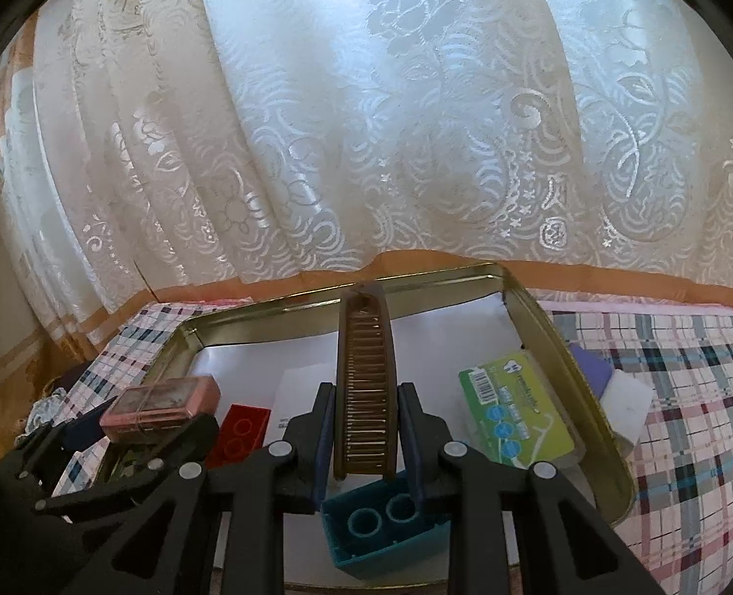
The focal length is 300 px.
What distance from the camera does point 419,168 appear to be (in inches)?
9.19

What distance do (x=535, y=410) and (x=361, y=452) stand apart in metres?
0.09

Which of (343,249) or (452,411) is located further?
(343,249)

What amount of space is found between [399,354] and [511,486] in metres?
0.16

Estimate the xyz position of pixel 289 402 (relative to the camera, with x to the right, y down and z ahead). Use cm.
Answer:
(-4.7, 6.3, 16.9)

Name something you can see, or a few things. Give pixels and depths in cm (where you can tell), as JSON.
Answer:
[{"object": "plaid cloth", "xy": [692, 418]}, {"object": "purple-and-white eraser-like block", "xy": [614, 393], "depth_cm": 12.8}, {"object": "tray", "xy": [546, 320], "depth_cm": 15.6}, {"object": "long brown comb-like bar", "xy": [367, 383], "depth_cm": 11.8}, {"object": "green packet", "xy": [517, 408], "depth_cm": 13.2}, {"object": "teal brick", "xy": [385, 529], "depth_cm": 8.8}]

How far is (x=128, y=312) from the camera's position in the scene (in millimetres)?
437

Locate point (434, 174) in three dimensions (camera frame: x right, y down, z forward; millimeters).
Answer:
(56, -103, 230)

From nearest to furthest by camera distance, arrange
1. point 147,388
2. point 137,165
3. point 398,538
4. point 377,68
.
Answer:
1. point 398,538
2. point 147,388
3. point 377,68
4. point 137,165

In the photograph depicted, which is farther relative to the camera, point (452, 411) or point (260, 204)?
point (260, 204)

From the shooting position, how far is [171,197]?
28.9 centimetres

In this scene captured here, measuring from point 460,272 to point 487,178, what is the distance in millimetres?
78

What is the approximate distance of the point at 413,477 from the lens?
73 mm

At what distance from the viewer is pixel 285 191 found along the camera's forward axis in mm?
242

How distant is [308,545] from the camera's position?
113mm

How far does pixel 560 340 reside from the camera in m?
0.14

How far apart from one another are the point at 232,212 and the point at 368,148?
0.15 m

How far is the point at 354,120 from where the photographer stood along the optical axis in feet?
0.74
